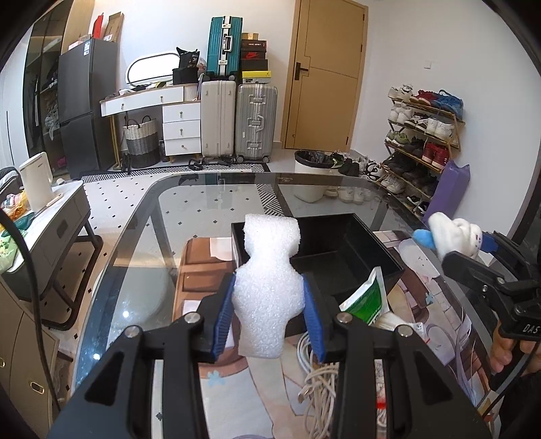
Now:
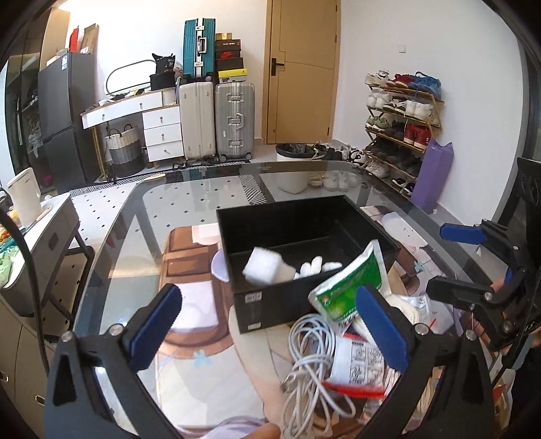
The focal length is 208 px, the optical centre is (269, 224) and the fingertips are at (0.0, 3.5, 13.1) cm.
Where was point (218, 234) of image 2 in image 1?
[235, 248]
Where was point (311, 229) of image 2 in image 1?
[323, 247]
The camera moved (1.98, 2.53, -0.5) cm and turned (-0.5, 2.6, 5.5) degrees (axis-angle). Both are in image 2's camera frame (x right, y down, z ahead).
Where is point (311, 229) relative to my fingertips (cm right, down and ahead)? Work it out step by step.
Same point in image 1: (323, 247)
Lens distortion: too large to triangulate
Estimated depth: about 29.1 cm
Right of the camera = (x - centre x) * depth / focal length = (311 - 269) * 29.1 / 208 = 5.9 cm
Down from the camera = (y - centre y) * depth / focal length = (229 - 224) * 29.1 / 208 = 0.7 cm
Offset = (right, down, depth) - fingertips = (5.9, 0.7, 29.1) - (0.0, 3.5, 13.1) = (5.9, -2.8, 16.0) cm
Between the fingers? no
